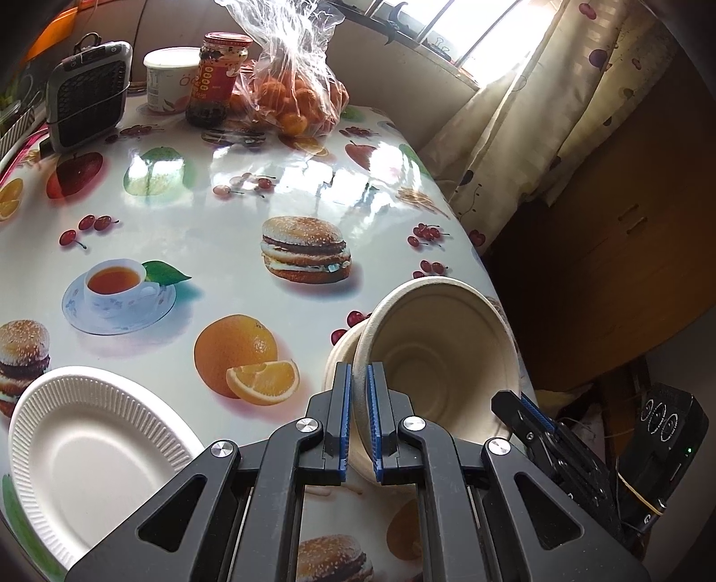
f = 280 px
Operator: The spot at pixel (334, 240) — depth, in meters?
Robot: 0.290 m or so.
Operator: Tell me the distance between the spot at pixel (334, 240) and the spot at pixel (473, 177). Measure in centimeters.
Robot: It's about 41.8 cm.
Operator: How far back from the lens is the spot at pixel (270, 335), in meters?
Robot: Close to 0.209 m.
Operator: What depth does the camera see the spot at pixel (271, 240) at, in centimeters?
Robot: That's 25.0 cm.
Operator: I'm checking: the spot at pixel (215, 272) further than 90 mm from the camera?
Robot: yes
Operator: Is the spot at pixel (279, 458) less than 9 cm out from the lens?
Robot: yes
